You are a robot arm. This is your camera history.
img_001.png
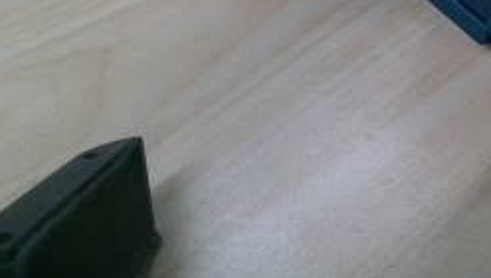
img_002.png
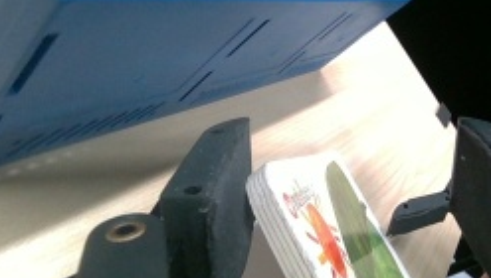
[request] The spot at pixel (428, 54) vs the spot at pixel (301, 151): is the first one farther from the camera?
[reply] Yes
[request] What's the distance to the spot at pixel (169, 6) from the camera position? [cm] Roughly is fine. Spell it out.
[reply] Eleven centimetres
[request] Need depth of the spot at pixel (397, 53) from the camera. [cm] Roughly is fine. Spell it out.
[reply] Forty-nine centimetres
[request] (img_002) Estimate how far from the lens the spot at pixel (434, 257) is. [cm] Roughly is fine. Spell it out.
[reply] Thirty-one centimetres
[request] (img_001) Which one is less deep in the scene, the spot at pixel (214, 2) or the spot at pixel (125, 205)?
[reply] The spot at pixel (125, 205)
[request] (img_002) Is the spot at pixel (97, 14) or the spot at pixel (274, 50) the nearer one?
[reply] The spot at pixel (97, 14)
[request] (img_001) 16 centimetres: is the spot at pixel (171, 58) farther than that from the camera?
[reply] No
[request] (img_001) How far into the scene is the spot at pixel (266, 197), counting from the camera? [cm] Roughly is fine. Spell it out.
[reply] Ten centimetres
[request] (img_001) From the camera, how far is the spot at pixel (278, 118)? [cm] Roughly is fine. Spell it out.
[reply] Eleven centimetres
